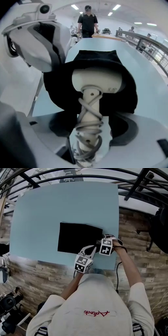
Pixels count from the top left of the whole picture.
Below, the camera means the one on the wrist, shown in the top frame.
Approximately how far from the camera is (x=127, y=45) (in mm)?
433

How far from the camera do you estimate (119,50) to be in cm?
30.8

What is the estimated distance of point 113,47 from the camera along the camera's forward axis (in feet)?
1.18

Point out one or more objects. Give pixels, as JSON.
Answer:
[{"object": "white hair dryer", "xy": [97, 80]}, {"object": "person", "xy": [88, 19]}]

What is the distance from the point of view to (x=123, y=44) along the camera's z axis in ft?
1.47

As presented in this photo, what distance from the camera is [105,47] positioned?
0.35 m

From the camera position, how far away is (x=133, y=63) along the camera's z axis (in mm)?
202

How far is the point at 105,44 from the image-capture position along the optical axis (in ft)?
1.36
